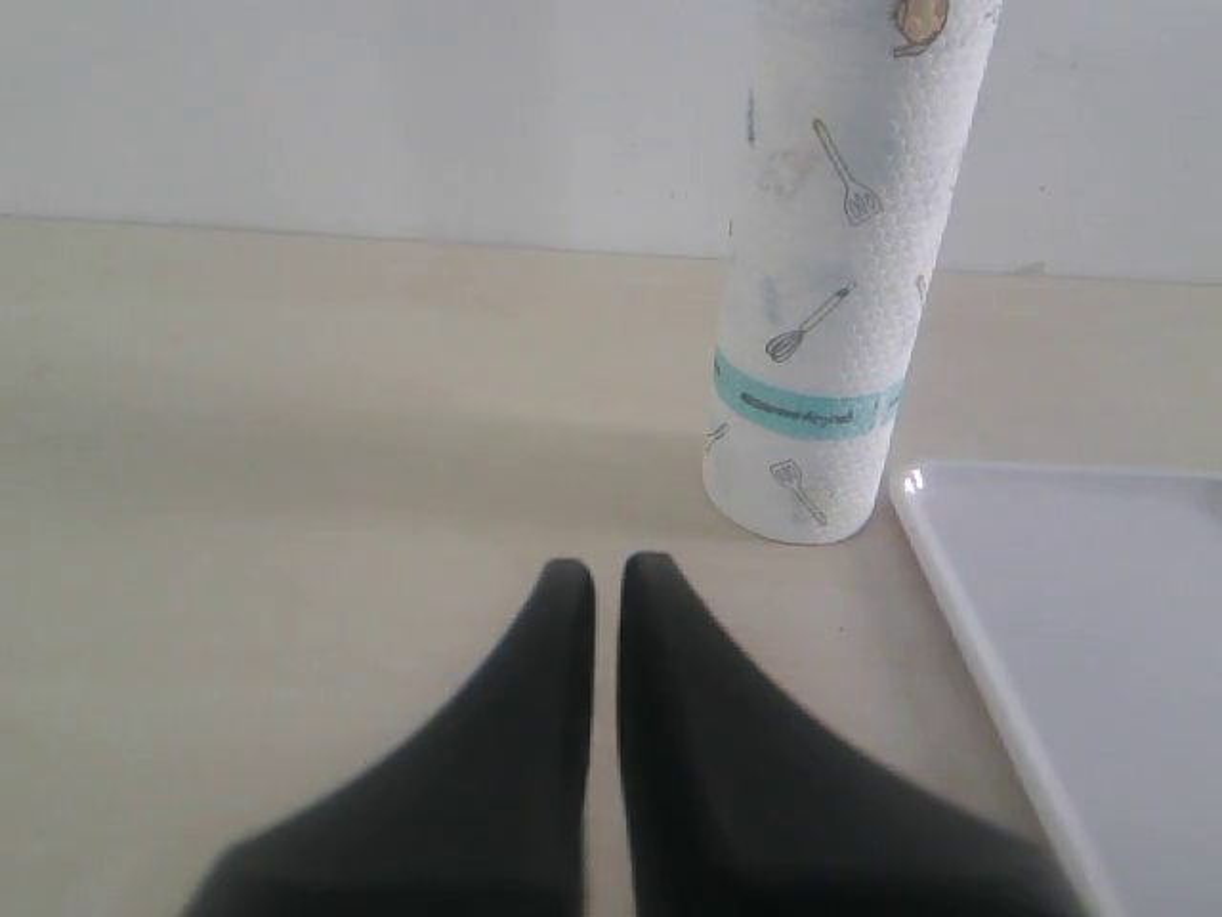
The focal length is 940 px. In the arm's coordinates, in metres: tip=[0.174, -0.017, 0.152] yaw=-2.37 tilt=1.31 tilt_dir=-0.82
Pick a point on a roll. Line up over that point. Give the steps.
Roll: pixel (863, 94)
Where the gripper would land: below the picture
Offset right in the picture ≈ 0.082 m
Offset up in the picture ≈ 0.237 m
Picture right, in the arm's axes = (cos(yaw), sin(yaw)) = (cos(-2.37), sin(-2.37)) = (-0.717, -0.697)
Picture up, in the arm's axes = (-sin(yaw), cos(yaw)) = (0.697, -0.717)
Move = offset right × picture right + offset up × picture up = 0.082 × (-0.717, -0.697) + 0.237 × (0.697, -0.717) = (0.106, -0.227) m
Goal = tip + move = (0.174, -0.017) + (0.106, -0.227) = (0.280, -0.244) m
Distance to move = √(0.106² + (-0.227)²) = 0.251 m
Lined up before the move (within 0.02 m)? 0.251 ≥ 0.02, so no
